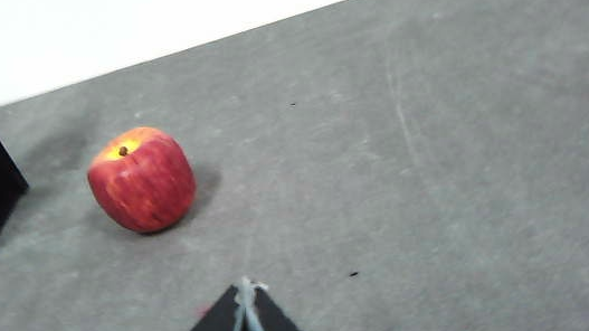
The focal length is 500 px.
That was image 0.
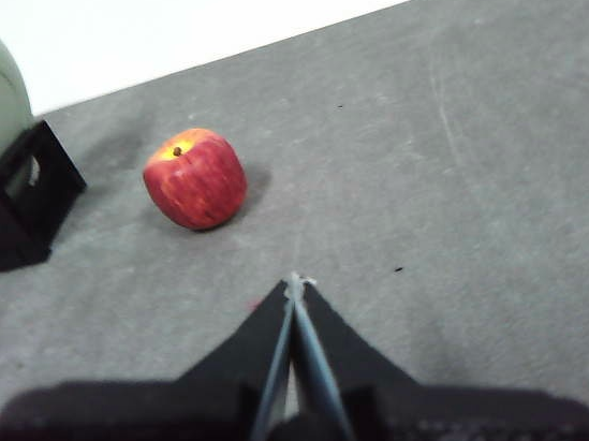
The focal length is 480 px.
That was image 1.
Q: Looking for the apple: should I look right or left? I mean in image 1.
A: left
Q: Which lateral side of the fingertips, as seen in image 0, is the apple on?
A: left
